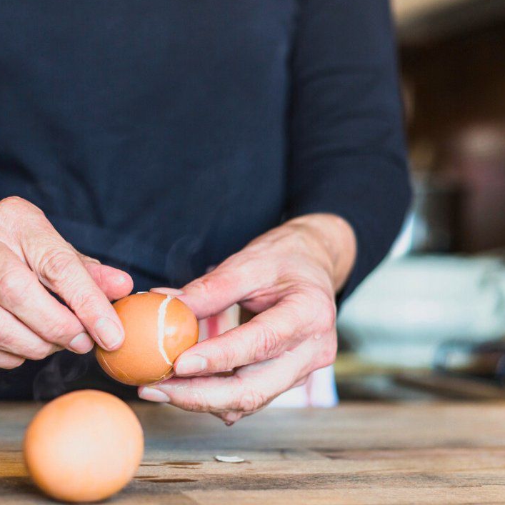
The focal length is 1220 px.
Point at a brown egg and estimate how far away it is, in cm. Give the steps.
Pixel: (149, 338)
Edges: (118, 380), (178, 300)
Size in the image = √((178 - 118)² + (380 - 300)²) = 100 px
Actual size ≈ 5.0 cm
Depth = focal length · actual size / size in the image = 1220 · 5.0 / 100 = 61.0 cm
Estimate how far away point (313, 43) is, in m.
0.82
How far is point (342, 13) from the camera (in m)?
0.82
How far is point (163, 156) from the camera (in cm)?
76.6
